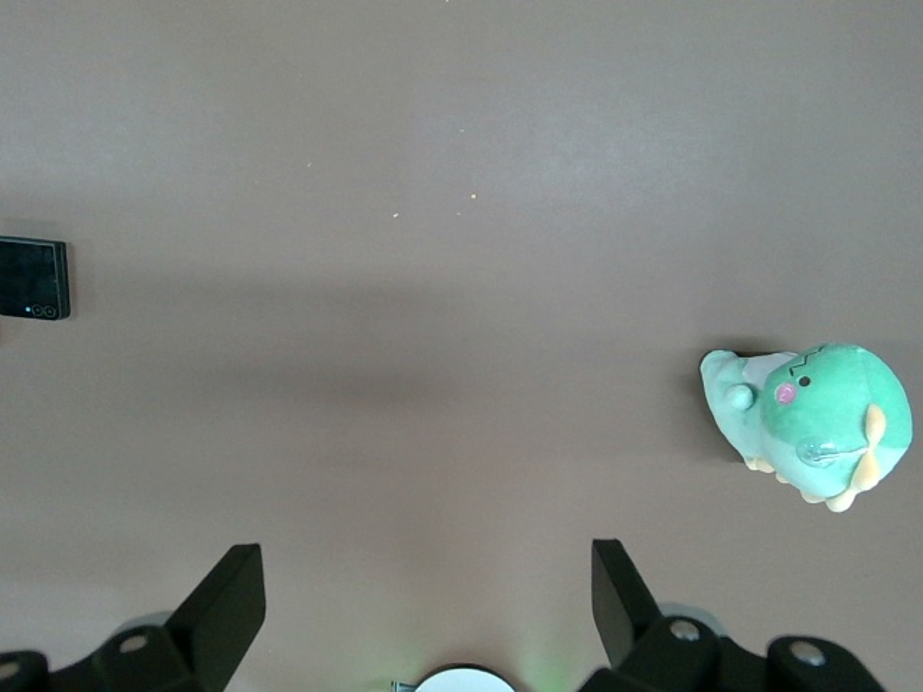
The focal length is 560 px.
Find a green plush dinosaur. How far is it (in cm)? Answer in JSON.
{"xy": [811, 421], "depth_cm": 42.3}
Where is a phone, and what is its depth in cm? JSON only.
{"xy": [32, 278], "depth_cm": 57.8}
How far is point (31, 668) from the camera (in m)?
0.096
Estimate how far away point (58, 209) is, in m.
0.574
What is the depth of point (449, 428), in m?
0.614
